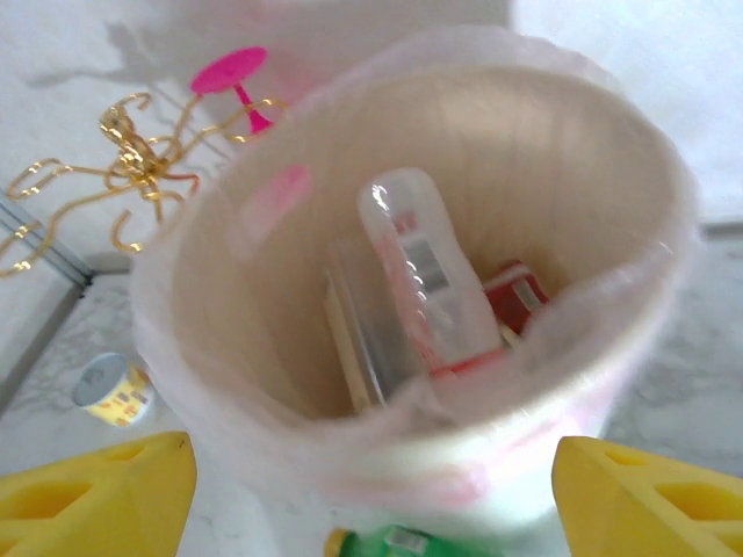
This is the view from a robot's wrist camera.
* **the frosted plastic bottle located at <447, 318> width (centimetres):** 5
* **the green bottle located at <396, 540> z-depth (centimetres):** 36
* **the frosted plastic bottle located at <447, 318> distance to camera (centimetres):** 27
